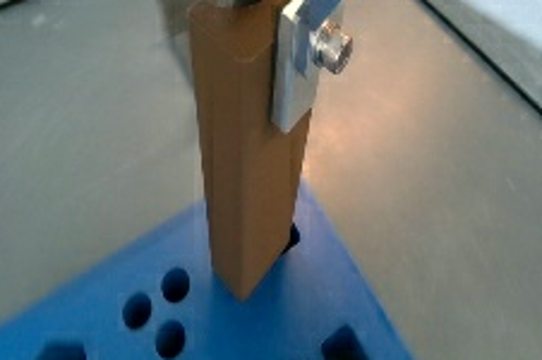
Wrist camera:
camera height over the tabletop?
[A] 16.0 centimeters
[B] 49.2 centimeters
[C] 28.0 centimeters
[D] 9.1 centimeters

C

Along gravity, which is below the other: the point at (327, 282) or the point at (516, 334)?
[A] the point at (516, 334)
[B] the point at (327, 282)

A

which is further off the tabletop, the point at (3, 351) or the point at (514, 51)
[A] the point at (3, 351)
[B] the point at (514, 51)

A

